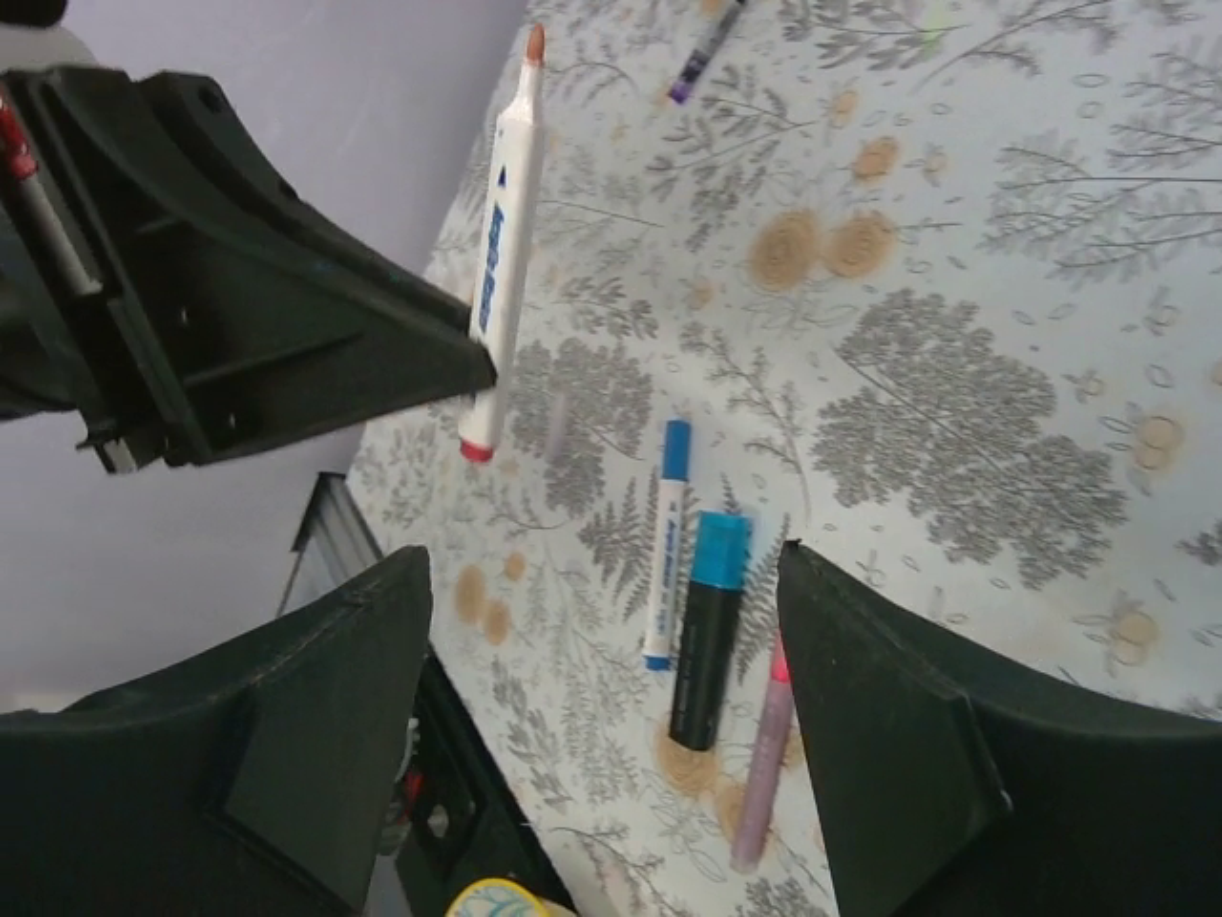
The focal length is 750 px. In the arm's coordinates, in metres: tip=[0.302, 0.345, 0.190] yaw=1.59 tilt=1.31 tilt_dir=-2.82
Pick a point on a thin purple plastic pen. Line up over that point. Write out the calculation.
Thin purple plastic pen: pixel (778, 702)
Where the gripper would land: (974, 621)
Offset right in the picture ≈ -0.079 m
Offset up in the picture ≈ -0.027 m
Picture right, in the arm's axes = (cos(yaw), sin(yaw)) = (cos(1.59), sin(1.59)) = (-0.019, 1.000)
Picture up, in the arm's axes = (-sin(yaw), cos(yaw)) = (-1.000, -0.019)
Move = offset right · picture right + offset up · picture up = -0.079 · (-0.019, 1.000) + (-0.027) · (-1.000, -0.019) = (0.029, -0.078) m
Target = tip + move = (0.302, 0.345) + (0.029, -0.078) = (0.331, 0.267) m
Distance to move = √(0.029² + (-0.078)²) = 0.083 m
Already lined up (within 0.02 m)? 0.083 ≥ 0.02, so no
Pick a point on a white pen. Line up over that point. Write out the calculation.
White pen: pixel (516, 172)
Where the gripper would land: (974, 621)
Offset right in the picture ≈ -0.022 m
Offset up in the picture ≈ 0.099 m
Picture right, in the arm's axes = (cos(yaw), sin(yaw)) = (cos(1.59), sin(1.59)) = (-0.019, 1.000)
Picture up, in the arm's axes = (-sin(yaw), cos(yaw)) = (-1.000, -0.019)
Move = offset right · picture right + offset up · picture up = -0.022 · (-0.019, 1.000) + 0.099 · (-1.000, -0.019) = (-0.099, -0.024) m
Target = tip + move = (0.302, 0.345) + (-0.099, -0.024) = (0.203, 0.321) m
Distance to move = √((-0.099)² + (-0.024)²) = 0.102 m
Already lined up (within 0.02 m)? 0.102 ≥ 0.02, so no
